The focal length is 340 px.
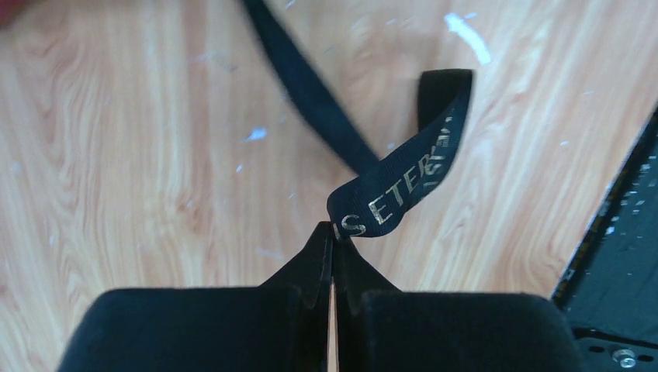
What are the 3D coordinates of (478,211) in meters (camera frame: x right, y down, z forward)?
(0.096, 0.015, 0.223)

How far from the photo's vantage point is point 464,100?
6.95 inches

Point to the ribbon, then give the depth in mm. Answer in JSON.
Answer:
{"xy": [403, 186], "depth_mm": 133}

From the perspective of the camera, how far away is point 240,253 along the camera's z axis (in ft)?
0.847

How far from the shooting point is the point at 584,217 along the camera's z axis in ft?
0.709

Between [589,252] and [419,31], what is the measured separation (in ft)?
0.613

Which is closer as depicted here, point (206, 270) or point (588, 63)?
point (588, 63)

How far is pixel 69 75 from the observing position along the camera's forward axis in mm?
214

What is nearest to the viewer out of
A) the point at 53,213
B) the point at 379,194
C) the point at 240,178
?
the point at 379,194

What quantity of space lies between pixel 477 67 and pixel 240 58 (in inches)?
5.38

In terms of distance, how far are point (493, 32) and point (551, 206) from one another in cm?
11.7

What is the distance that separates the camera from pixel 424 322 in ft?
0.105

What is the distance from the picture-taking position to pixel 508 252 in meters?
0.233

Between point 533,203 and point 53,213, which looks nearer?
point 533,203

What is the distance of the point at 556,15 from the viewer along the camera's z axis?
0.172m

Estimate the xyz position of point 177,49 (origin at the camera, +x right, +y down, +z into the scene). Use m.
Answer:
(-0.095, -0.084, 0.200)

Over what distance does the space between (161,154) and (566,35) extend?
25.6cm

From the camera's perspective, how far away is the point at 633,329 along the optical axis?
0.804 ft
